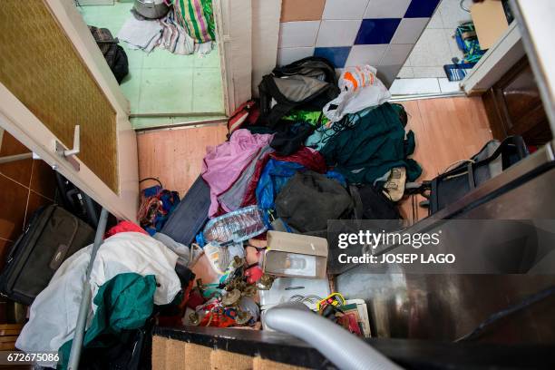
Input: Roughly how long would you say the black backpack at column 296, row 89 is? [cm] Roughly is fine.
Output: I make the black backpack at column 296, row 89 about 44 centimetres.
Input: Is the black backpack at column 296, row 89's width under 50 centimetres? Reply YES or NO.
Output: YES.
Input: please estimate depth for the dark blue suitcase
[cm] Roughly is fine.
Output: Around 207 centimetres.
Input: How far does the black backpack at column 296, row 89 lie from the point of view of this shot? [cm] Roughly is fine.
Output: Close to 203 centimetres.
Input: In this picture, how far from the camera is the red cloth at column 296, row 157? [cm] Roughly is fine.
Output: I'd estimate 207 centimetres.
